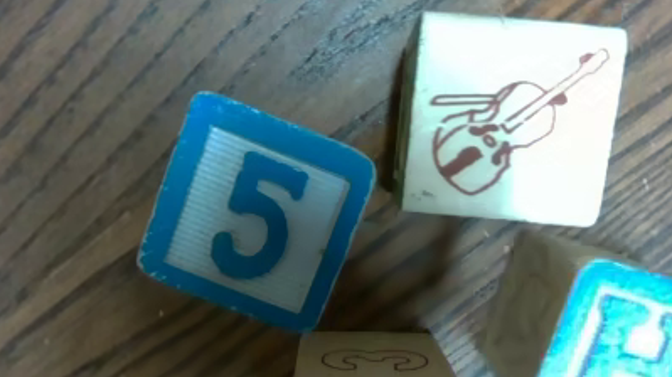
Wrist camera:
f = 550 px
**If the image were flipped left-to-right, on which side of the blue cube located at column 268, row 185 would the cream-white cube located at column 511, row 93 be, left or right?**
left

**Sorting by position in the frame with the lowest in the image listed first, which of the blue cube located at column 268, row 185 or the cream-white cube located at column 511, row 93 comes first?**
the blue cube

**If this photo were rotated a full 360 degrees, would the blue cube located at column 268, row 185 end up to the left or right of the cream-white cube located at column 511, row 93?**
left

